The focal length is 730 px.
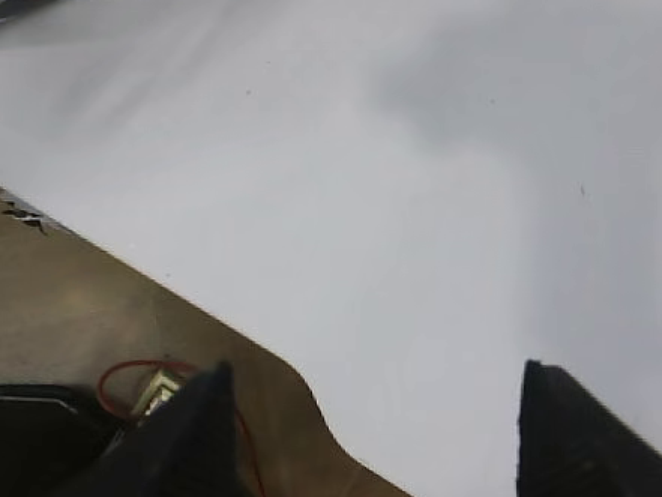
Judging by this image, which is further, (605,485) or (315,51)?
(315,51)

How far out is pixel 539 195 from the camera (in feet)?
1.399

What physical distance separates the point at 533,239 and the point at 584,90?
0.099 metres

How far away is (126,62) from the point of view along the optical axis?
44.5cm

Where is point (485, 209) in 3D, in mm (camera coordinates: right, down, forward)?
(90, -23, 425)

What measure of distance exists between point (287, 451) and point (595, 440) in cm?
114.4

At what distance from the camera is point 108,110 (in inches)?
17.25

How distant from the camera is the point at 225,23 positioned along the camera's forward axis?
44.9 cm

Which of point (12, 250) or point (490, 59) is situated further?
point (12, 250)

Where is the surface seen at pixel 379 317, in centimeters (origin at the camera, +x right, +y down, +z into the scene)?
(2.7, 3.9, 41.2)

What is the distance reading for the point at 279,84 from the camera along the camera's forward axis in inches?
17.36

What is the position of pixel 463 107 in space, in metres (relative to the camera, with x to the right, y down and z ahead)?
(0.079, -0.084, 0.438)

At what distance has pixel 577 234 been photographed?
1.383ft

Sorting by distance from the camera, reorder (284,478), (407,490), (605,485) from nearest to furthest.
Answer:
1. (605,485)
2. (407,490)
3. (284,478)

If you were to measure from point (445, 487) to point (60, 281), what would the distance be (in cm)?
99.9

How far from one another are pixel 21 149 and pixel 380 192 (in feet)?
0.669

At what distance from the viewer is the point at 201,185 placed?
42.9 centimetres

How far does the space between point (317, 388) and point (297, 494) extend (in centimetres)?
83.4

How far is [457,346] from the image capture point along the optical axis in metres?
0.409

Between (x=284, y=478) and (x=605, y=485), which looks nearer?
(x=605, y=485)

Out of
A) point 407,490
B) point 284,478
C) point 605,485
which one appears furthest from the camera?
point 284,478

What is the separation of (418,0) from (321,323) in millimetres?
206

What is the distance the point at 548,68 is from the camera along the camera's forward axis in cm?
44.3
